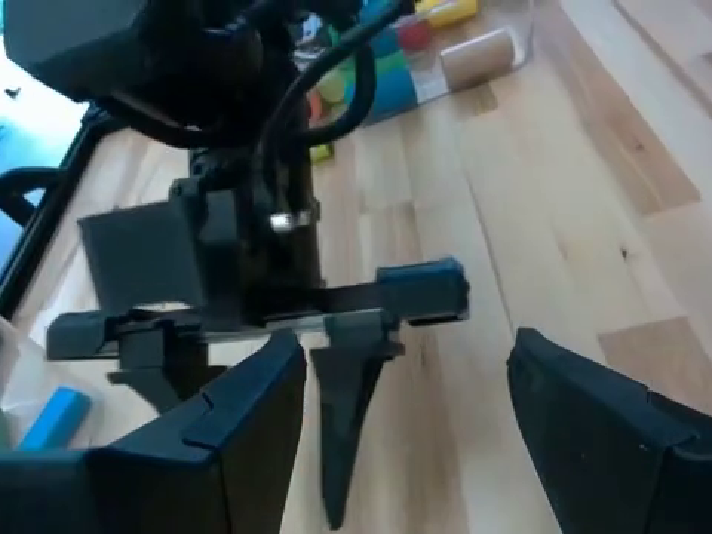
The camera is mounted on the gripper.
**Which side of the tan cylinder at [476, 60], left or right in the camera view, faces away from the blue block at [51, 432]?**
Right.

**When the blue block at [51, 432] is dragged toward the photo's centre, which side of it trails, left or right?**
Left.

